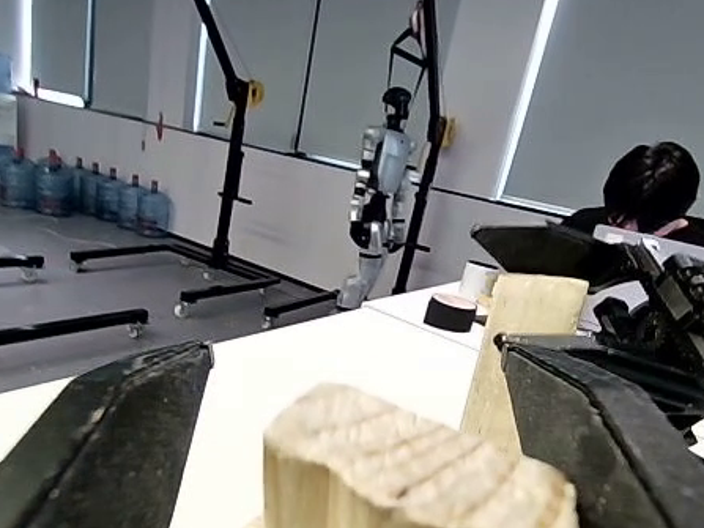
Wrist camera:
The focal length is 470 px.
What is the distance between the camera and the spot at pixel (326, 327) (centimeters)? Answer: Roughly 74.3 cm
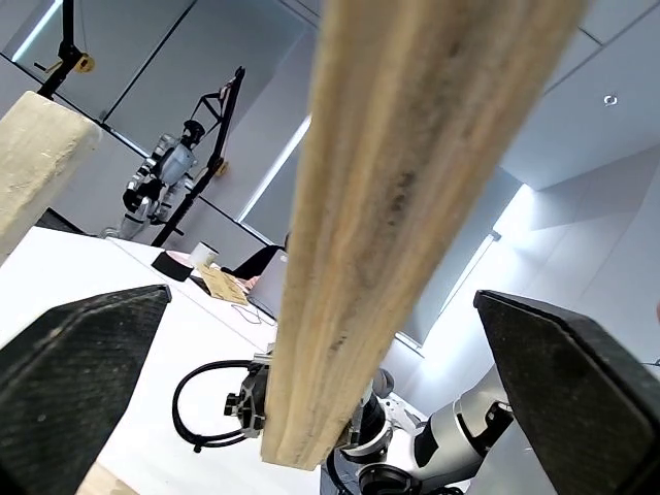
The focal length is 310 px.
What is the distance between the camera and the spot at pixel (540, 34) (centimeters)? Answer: Roughly 5.6 cm
